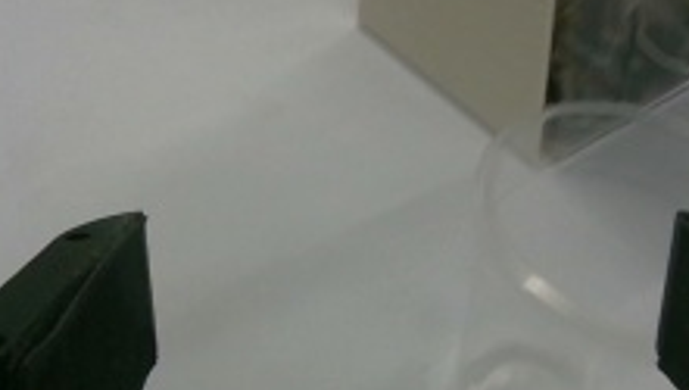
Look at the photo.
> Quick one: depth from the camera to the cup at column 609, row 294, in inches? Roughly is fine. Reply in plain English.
The depth of the cup at column 609, row 294 is 7 in.
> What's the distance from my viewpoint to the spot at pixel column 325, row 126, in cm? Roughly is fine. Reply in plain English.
Relative to the camera, the spot at pixel column 325, row 126 sits at a depth of 29 cm.
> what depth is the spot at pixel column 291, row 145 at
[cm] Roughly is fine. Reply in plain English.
The estimated depth of the spot at pixel column 291, row 145 from the camera is 28 cm.
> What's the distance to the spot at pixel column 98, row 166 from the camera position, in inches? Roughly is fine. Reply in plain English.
The camera is separated from the spot at pixel column 98, row 166 by 11 in.
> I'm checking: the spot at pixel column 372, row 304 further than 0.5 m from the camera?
No
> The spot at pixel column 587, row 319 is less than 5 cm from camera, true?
No
